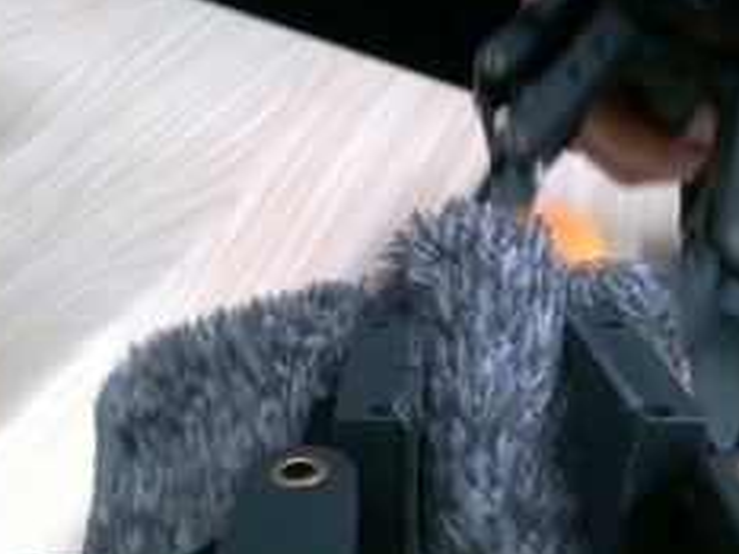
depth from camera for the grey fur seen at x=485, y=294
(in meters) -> Approximately 0.105 m.
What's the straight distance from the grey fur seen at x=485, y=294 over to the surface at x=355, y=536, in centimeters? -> Straight line: 5.1 cm.
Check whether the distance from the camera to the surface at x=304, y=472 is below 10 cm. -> Yes
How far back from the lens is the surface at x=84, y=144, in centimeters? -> About 36.0 cm.
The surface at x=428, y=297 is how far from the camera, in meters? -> It's 0.108 m away.
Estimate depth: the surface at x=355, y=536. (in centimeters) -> Somewhere near 6.2 cm.
